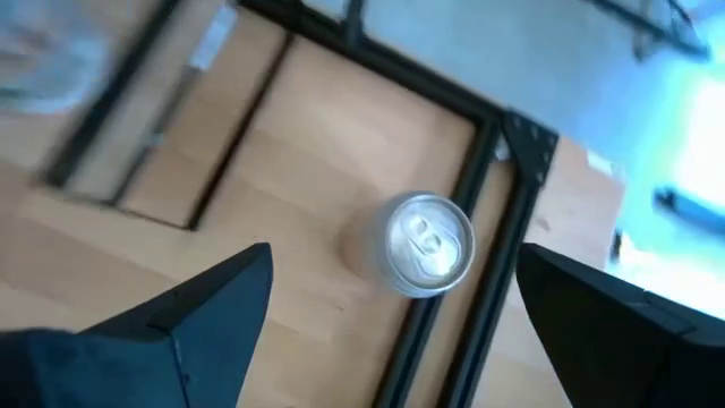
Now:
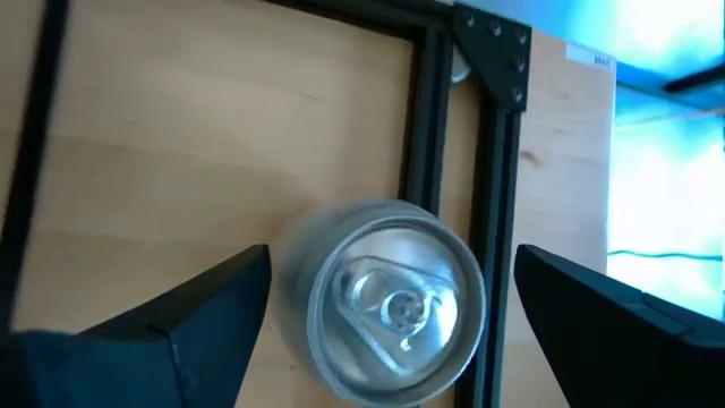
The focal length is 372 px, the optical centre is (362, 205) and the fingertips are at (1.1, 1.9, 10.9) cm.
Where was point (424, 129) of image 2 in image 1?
[468, 180]
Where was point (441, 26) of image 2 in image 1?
[496, 120]
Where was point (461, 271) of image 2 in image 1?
[464, 235]
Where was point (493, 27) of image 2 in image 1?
[532, 130]
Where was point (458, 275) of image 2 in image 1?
[462, 238]
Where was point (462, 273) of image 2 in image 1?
[465, 237]
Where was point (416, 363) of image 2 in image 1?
[431, 276]
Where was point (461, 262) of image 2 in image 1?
[465, 230]
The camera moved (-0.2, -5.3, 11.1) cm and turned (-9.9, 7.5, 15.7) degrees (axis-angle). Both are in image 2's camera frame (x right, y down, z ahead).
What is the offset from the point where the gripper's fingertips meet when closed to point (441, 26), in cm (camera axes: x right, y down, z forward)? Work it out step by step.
In image 1: (496, 120)
Lens distortion: small
Corrected for the turn = (496, 120) rotated by (9.9, -7.5, -15.7) degrees = (413, 25)
Parallax in x = 413 - 441 = -28 px
Pixels from centre = 413 - 362 = 51 px
Depth = (focal length * move right - pixels from centre * move ahead) / parallax = (372 * (-0.2) - 51 * 11.1) / (-28) = (-74.4 - 566.1) / (-28) = -640.5 / (-28) = 22.9 cm
Right of the camera = (x - centre x) * depth / focal length = (441 - 362) * 22.9 / 372 = 4.9 cm
Down from the camera = (y - centre y) * depth / focal length = (26 - 205) * 22.9 / 372 = -11.0 cm
Offset = (right, down, depth) - fingertips = (4.9, -11.0, 22.9) - (1.1, 1.9, 10.9) = (3.8, -12.9, 12.0) cm
Would closing now pinch that exact spot? no
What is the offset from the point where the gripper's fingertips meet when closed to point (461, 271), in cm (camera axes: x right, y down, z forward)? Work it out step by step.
In image 1: (464, 235)
Lens distortion: small
Corrected for the turn = (464, 235) rotated by (9.9, -7.5, -15.7) degrees = (410, 150)
Parallax in y = 150 - 271 = -121 px
Pixels from centre = 150 - 205 = -55 px
Depth = (focal length * move down - pixels from centre * move ahead) / parallax = (372 * (-5.3) - (-55) * 11.1) / (-121) = (-1971.6 - (-610.5)) / (-121) = -1361.1 / (-121) = 11.2 cm
Right of the camera = (x - centre x) * depth / focal length = (461 - 362) * 11.2 / 372 = 3.0 cm
Down from the camera = (y - centre y) * depth / focal length = (271 - 205) * 11.2 / 372 = 2.0 cm
Offset = (right, down, depth) - fingertips = (3.0, 2.0, 11.2) - (1.1, 1.9, 10.9) = (1.9, 0.1, 0.3) cm
Would closing now pinch that exact spot? yes
